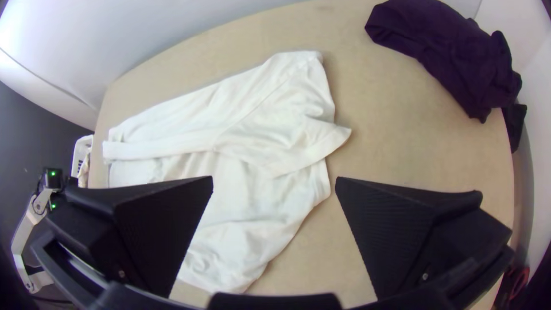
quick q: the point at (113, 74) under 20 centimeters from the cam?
no

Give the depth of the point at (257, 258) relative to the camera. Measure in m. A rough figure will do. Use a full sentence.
In this image, the depth of the point at (257, 258) is roughly 0.24 meters.

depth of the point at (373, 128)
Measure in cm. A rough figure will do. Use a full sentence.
The range from the camera to the point at (373, 128) is 25 centimeters.

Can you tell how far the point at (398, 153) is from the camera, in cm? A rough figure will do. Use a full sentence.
The point at (398, 153) appears at a camera distance of 22 centimeters.

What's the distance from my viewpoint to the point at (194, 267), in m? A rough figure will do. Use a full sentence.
The point at (194, 267) lies at roughly 0.26 meters from the camera.

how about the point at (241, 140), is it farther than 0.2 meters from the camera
yes

